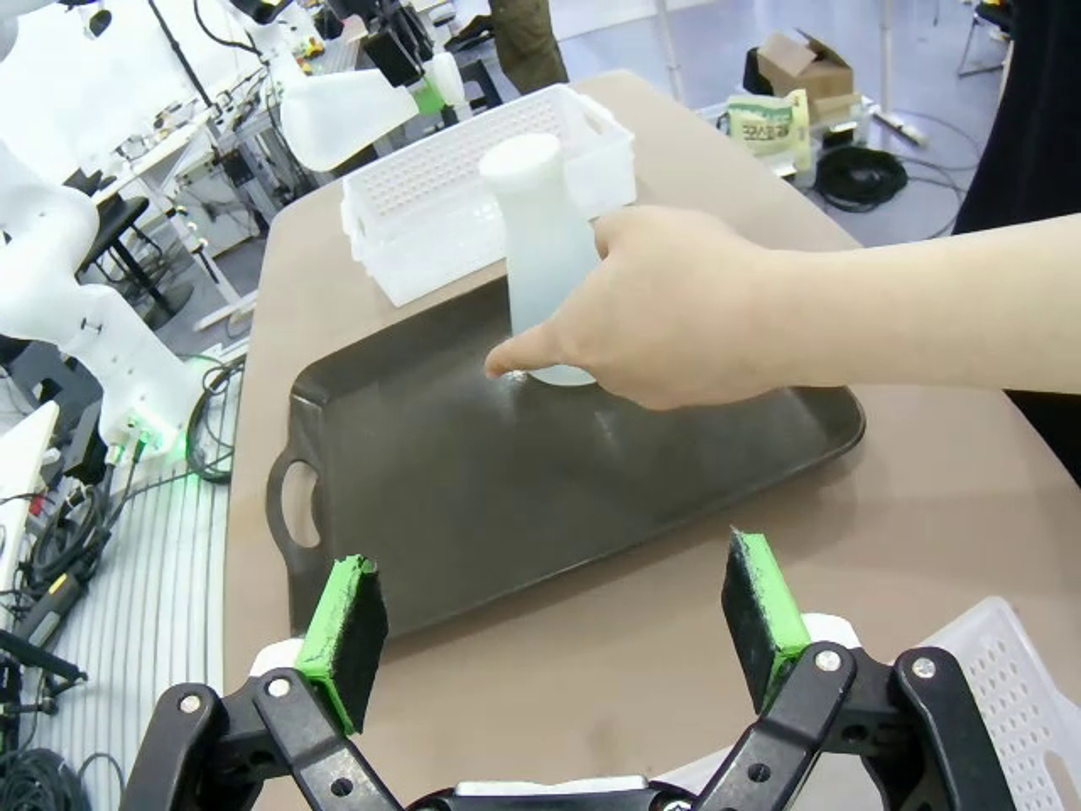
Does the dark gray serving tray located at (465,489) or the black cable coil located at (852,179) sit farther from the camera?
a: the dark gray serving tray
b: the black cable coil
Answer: b
